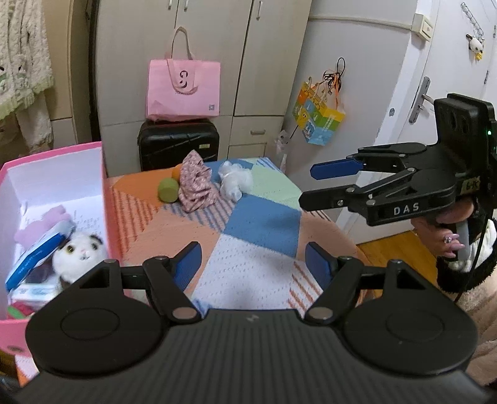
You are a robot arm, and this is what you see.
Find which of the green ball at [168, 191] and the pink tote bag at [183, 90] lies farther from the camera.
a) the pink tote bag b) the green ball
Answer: a)
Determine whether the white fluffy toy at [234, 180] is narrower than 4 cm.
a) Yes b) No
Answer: b)
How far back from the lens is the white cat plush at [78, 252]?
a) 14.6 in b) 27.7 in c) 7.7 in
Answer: c)
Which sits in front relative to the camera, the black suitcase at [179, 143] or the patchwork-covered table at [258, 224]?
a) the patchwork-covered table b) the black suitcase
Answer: a)
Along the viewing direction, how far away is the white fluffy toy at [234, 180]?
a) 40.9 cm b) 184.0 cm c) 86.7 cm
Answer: a)
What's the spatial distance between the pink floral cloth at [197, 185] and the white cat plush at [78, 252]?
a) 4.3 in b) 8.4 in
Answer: b)
